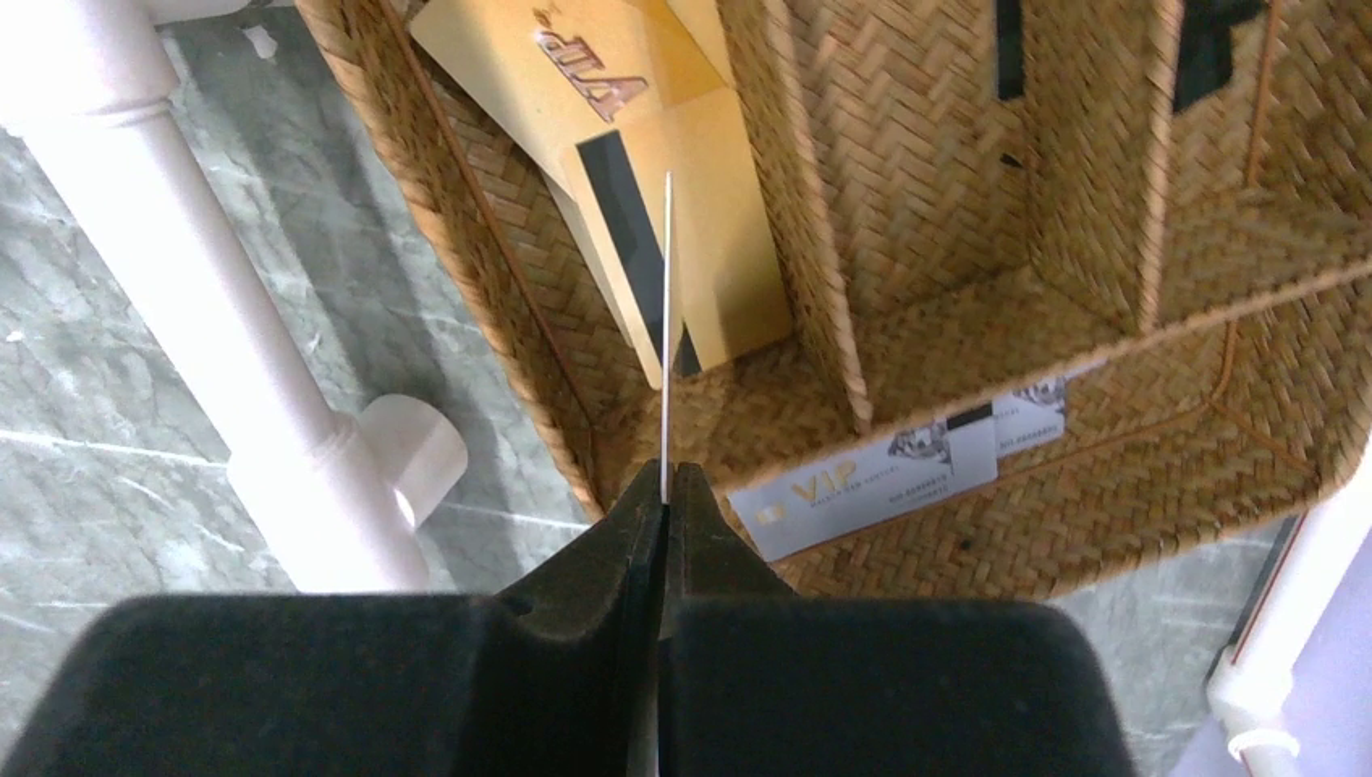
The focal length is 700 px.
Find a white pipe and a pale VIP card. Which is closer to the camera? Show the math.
White pipe: at (335, 517), depth: about 18.9 cm
Pale VIP card: at (1031, 411), depth: about 28.2 cm
Depths: 18.9 < 28.2
Closer: white pipe
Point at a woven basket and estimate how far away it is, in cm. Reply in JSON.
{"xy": [1055, 230], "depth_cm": 22.6}
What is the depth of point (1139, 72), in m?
0.167
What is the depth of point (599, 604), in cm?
7.3
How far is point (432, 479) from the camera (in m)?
0.221
